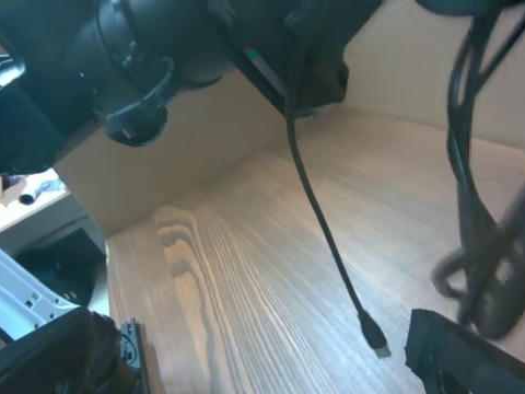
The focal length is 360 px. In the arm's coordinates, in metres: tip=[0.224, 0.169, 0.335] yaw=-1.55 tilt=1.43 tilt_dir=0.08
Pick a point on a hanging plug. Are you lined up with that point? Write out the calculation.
Hanging plug: pixel (380, 338)
Going straight down, the gripper lands: below the picture
Gap right in the picture ~ 0.034 m
Gap up in the picture ~ 0.218 m
Picture right, in the arm's axes = (cos(yaw), sin(yaw)) = (cos(-1.55), sin(-1.55)) = (0.021, -1.000)
Picture up, in the arm's axes = (-sin(yaw), cos(yaw)) = (1.000, 0.021)
Move = gap right * picture right + gap up * picture up = 0.034 * (0.021, -1.000) + 0.218 * (1.000, 0.021) = (0.219, -0.029) m
Target = tip + move = (0.224, 0.169) + (0.219, -0.029) = (0.443, 0.140) m
Distance to move = sqrt(0.219**2 + (-0.029)**2) = 0.221 m
Lined up (within 0.02 m)? 0.221 >= 0.02, so no
